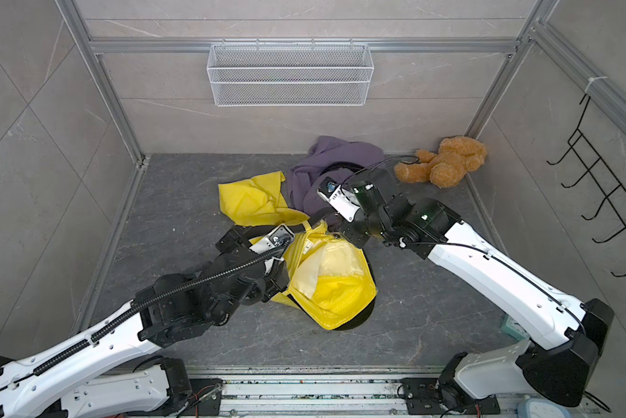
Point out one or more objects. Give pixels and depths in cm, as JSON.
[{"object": "metal base rail", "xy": [260, 406], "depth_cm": 74.3}, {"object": "white wire mesh basket", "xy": [234, 79], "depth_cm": 95.4}]
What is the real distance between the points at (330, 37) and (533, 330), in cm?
79.5
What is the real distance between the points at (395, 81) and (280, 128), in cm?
40.0
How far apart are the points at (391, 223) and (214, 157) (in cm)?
82.8
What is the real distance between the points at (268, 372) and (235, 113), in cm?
76.2
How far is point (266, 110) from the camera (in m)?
1.119
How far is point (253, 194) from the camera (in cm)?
106.2
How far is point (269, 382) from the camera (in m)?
0.785
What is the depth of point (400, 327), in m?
0.853
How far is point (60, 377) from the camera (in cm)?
40.6
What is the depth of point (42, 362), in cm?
41.6
